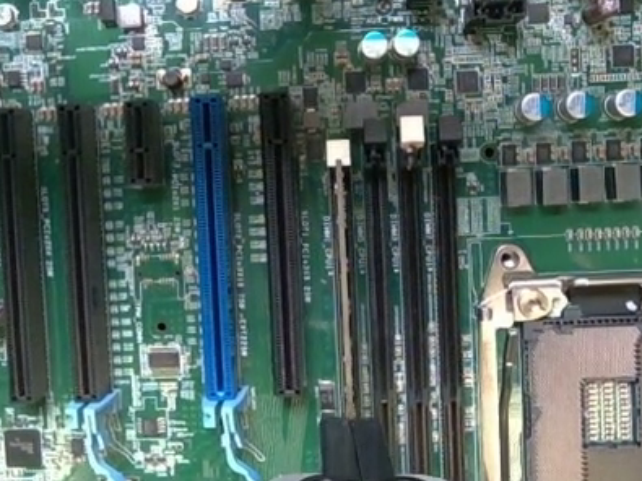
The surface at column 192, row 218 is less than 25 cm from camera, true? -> yes
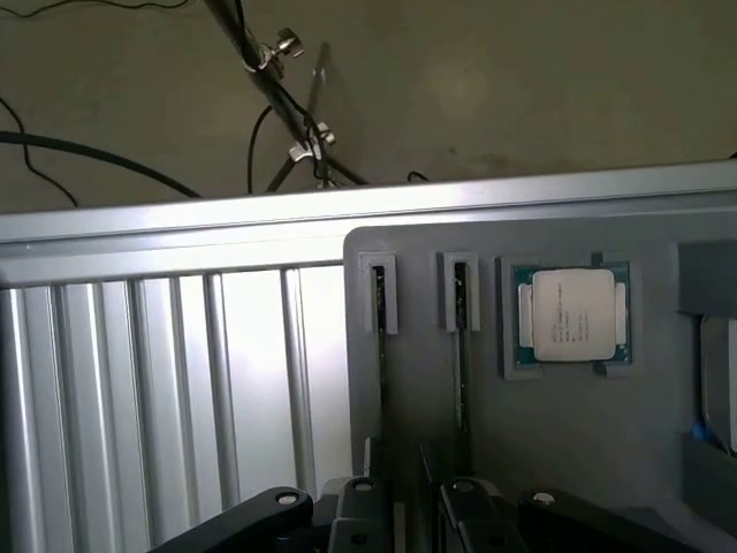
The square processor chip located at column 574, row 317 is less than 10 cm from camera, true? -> no
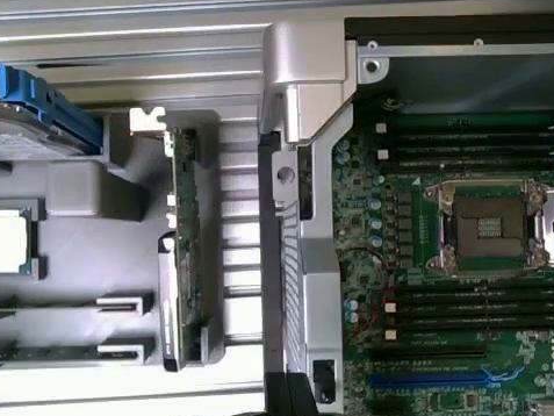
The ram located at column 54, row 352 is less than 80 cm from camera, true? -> yes
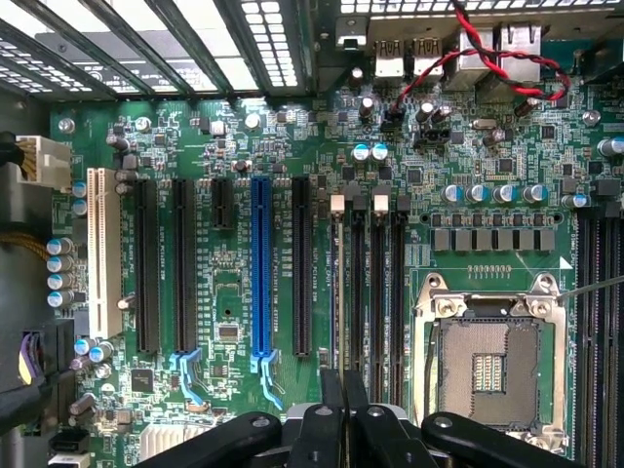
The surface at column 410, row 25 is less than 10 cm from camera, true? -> no
